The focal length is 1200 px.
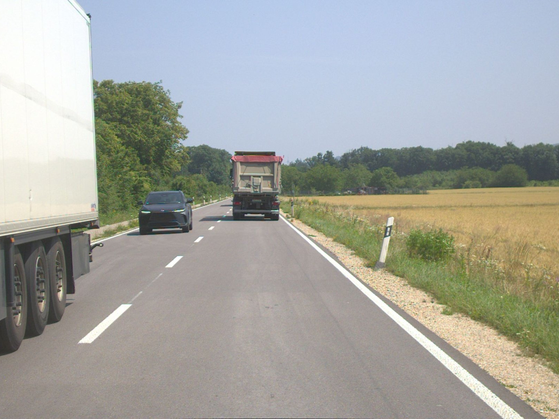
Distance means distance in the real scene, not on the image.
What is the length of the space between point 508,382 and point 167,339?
3.90m

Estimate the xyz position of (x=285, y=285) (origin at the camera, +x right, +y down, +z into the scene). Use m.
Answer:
(0.10, 1.22, 19.45)

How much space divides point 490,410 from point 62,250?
6547 millimetres

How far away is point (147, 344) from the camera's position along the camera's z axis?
1185 centimetres

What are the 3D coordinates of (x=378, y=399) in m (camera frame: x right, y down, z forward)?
(0.72, 1.39, 8.80)

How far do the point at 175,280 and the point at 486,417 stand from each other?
12.4 meters

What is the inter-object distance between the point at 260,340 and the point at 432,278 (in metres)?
8.26

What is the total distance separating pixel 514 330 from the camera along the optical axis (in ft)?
44.0

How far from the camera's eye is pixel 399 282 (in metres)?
20.7

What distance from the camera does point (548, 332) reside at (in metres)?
12.3

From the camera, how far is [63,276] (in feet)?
44.8

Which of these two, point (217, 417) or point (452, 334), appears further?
point (452, 334)

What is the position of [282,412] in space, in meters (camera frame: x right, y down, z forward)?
(0.02, 1.40, 8.27)

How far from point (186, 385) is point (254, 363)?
138 centimetres

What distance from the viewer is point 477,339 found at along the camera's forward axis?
42.4 ft

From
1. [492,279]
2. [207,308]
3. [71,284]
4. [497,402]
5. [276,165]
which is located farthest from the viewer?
[276,165]

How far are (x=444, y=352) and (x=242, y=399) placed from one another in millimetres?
3249

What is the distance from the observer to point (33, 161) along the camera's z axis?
1138 cm

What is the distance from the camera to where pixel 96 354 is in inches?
437

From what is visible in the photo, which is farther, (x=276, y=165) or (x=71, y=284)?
(x=276, y=165)

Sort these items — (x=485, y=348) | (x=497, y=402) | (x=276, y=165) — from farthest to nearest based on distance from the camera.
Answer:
(x=276, y=165) → (x=485, y=348) → (x=497, y=402)

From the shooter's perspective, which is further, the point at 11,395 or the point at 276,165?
the point at 276,165

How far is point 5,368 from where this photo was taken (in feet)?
34.5
